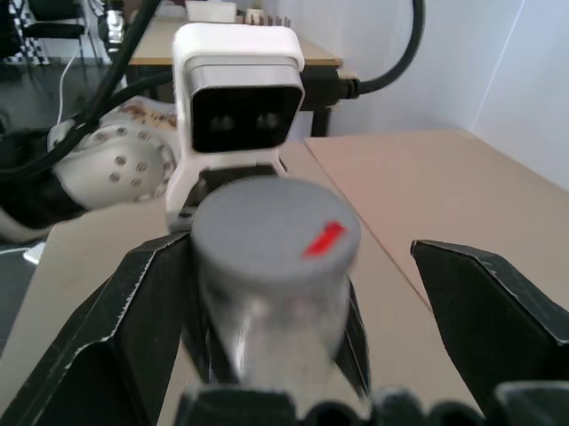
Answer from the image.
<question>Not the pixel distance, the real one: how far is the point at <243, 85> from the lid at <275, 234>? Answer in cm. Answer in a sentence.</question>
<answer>Measured in 3D, the distance from the point at <243, 85> to the lid at <275, 234> is 5.5 cm.</answer>
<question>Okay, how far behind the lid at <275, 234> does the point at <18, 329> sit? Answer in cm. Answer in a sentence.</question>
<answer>Depth-wise, the point at <18, 329> exceeds the lid at <275, 234> by 21.1 cm.</answer>
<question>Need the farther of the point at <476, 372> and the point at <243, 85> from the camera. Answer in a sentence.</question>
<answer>From the camera's viewpoint, the farther of the point at <476, 372> and the point at <243, 85> is the point at <243, 85>.</answer>
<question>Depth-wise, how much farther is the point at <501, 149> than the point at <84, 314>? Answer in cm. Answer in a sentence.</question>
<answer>Along the optical axis, the point at <501, 149> is offset behind the point at <84, 314> by 68.1 cm.</answer>
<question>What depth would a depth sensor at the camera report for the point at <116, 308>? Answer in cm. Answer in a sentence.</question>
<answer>The estimated depth of the point at <116, 308> from the camera is 6.1 cm.</answer>
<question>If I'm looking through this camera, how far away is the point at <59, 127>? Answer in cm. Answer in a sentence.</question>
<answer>The point at <59, 127> lies at roughly 21.2 cm from the camera.</answer>
